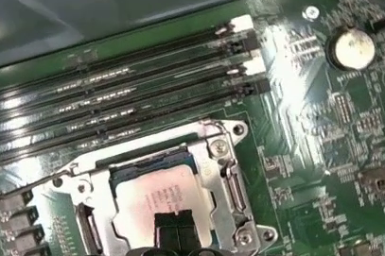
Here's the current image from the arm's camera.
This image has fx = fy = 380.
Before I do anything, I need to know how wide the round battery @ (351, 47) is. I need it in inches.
Around 0.9 inches, I'd say.
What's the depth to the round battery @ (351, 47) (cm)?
Roughly 18.4 centimetres.
